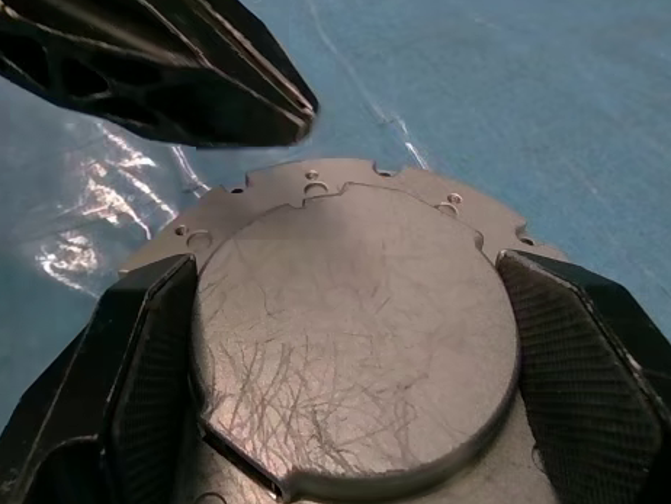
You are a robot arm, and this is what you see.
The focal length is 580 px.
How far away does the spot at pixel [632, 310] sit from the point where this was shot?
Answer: about 3.1 inches
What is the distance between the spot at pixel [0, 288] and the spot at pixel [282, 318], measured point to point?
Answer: about 3.9 inches
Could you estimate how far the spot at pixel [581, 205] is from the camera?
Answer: about 6.3 inches
